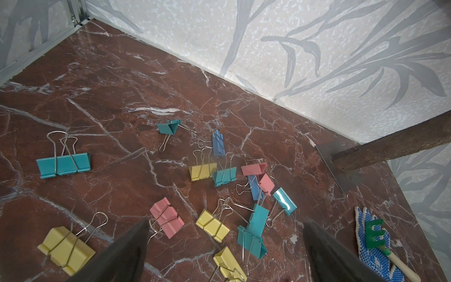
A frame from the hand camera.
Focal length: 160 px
<question>Is the list [the pink clip at (251, 169), the teal binder clip at (74, 162)] already sorted by image x from smallest to largest, with x growing rightward? Format: JSON</question>
<answer>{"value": "no"}</answer>
<question>If the camera fired its flash, would the pink clip at (251, 169) catch less of that light than the teal binder clip at (74, 162)? Format: JSON</question>
<answer>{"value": "yes"}</answer>
<question>To pass between the yellow clip at (207, 222) and the teal binder clip at (74, 162) without going around either, which side of the teal binder clip at (74, 162) should the fingers skim past, left or right? Format: JSON</question>
<answer>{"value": "right"}</answer>
<question>Judging sizes from this photo as if everything were the same distance away, would you underestimate or overestimate the size of the pink clip at (251, 169) relative to the teal binder clip at (74, 162)? Format: JSON</question>
<answer>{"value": "underestimate"}</answer>
<question>Scanning the camera image from right to left, does the pink clip at (251, 169) show up earlier than the gripper? Format: JSON</question>
<answer>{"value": "yes"}</answer>
